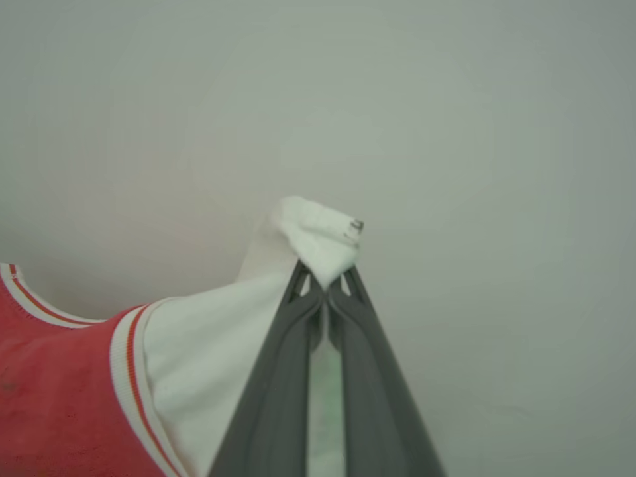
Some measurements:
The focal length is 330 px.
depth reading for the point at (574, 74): 7.7in
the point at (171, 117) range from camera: 9.6in
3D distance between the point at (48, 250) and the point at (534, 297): 17.6in
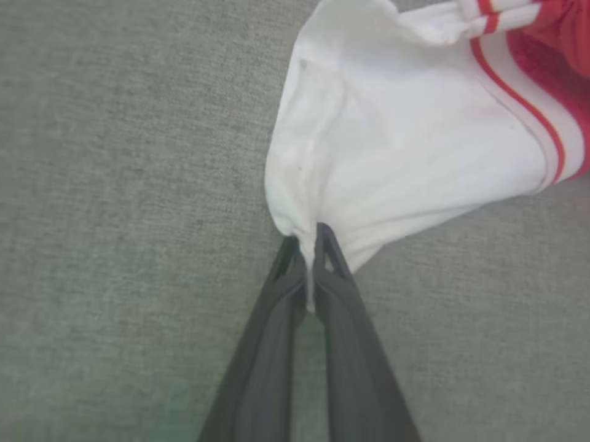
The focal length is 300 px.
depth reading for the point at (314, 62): 4.5in
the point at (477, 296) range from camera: 4.3in
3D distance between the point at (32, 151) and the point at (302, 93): 3.6in
